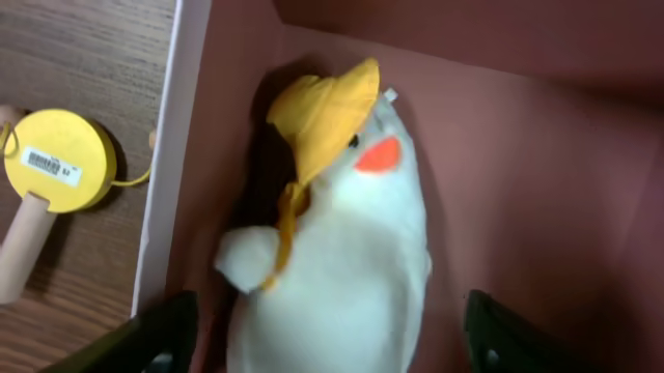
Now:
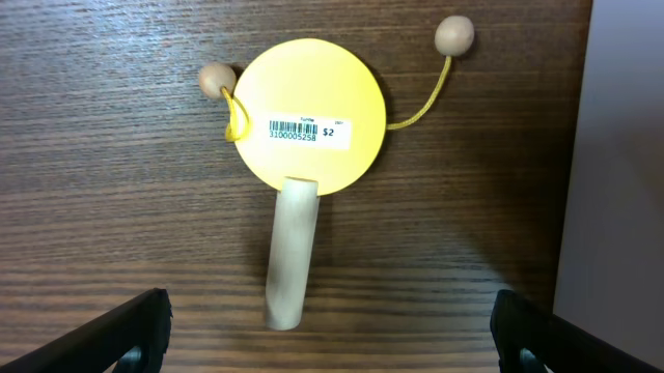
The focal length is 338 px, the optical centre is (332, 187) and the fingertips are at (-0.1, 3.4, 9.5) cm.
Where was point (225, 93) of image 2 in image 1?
[5, 126]
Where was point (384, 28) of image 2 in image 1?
[131, 122]
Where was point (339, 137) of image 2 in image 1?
[72, 177]
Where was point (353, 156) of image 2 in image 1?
[77, 193]
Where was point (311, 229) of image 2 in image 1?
[39, 231]
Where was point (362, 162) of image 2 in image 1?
[83, 198]
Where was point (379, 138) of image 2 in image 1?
[97, 186]
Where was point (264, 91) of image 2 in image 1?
[33, 133]
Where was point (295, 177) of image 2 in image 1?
[34, 193]
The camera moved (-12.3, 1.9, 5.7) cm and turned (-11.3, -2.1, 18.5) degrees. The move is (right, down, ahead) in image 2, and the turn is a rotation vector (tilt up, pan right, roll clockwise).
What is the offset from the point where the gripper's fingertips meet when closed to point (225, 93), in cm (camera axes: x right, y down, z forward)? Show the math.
Match in image 1: (5, 126)
Lens distortion: small
Corrected for the turn = (5, 126) rotated by (11.3, 2.1, -18.5) degrees = (8, 165)
Shift in x = 8 - 225 = -217 px
Pixels from centre = 8 - 332 = -324 px
Depth = (focal length * move right - pixels from centre * move ahead) / shift = (338 * (-12.3) - (-324) * 5.7) / (-217) = (-4157.4 - (-1846.8)) / (-217) = -2310.6 / (-217) = 10.6 cm
Right of the camera = (x - centre x) * depth / focal length = (225 - 332) * 10.6 / 338 = -3.4 cm
Down from the camera = (y - centre y) * depth / focal length = (93 - 187) * 10.6 / 338 = -2.9 cm
Offset = (right, down, depth) - fingertips = (-3.4, -2.9, 10.6) - (-0.1, 3.4, 9.5) = (-3.3, -6.3, 1.1) cm
Would closing now pinch that exact spot? no
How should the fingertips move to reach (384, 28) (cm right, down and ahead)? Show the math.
Match in image 1: (131, 122)
Lens distortion: small
Corrected for the turn = (131, 122) rotated by (11.3, 2.1, -18.5) degrees = (119, 121)
Shift in x = 119 - 384 = -265 px
Pixels from centre = 119 - 332 = -213 px
Depth = (focal length * move right - pixels from centre * move ahead) / shift = (338 * (-12.3) - (-213) * 5.7) / (-265) = (-4157.4 - (-1214.1)) / (-265) = -2943.3 / (-265) = 11.1 cm
Right of the camera = (x - centre x) * depth / focal length = (384 - 332) * 11.1 / 338 = 1.7 cm
Down from the camera = (y - centre y) * depth / focal length = (28 - 187) * 11.1 / 338 = -5.2 cm
Offset = (right, down, depth) - fingertips = (1.7, -5.2, 11.1) - (-0.1, 3.4, 9.5) = (1.8, -8.6, 1.6) cm
Would closing now pinch that exact spot? no
